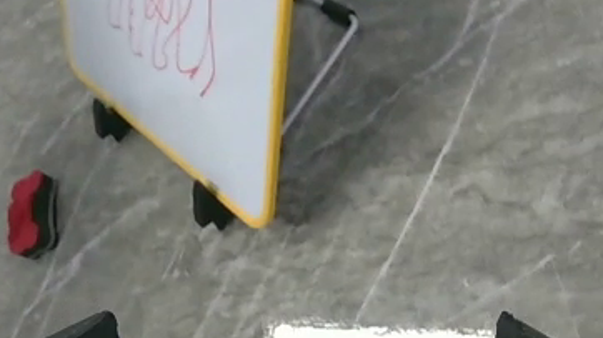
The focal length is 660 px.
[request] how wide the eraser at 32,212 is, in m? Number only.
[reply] 0.041
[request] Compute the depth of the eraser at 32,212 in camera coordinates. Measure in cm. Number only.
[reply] 53.3
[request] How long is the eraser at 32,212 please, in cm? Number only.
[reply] 7.5
